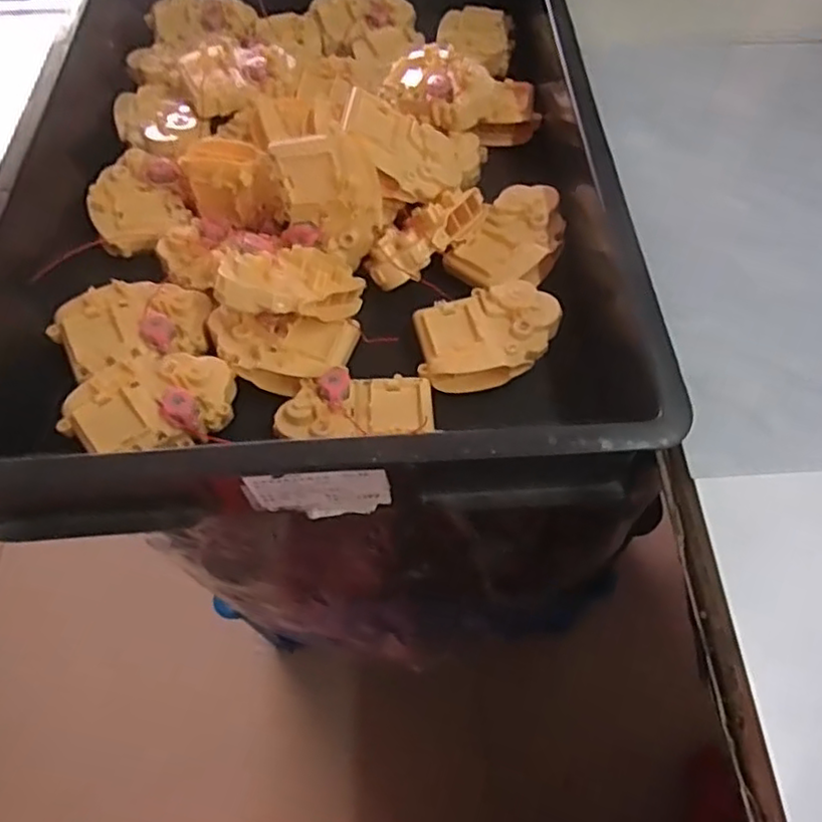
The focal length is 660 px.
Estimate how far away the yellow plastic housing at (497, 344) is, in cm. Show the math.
Edges: (420, 348), (562, 318)
Physical span ≈ 10.1 cm
Apparent span = sqrt((562 - 420)^2 + (348 - 318)^2) = 145 px
Depth = focal length * physical span / apparent span = 660 * 10.1 / 145 = 46.0 cm
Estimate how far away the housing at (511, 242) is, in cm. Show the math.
Edges: (443, 256), (558, 256)
Physical span ≈ 8.8 cm
Apparent span = 558 - 443 = 115 px
Depth = focal length * physical span / apparent span = 660 * 8.8 / 115 = 50.5 cm
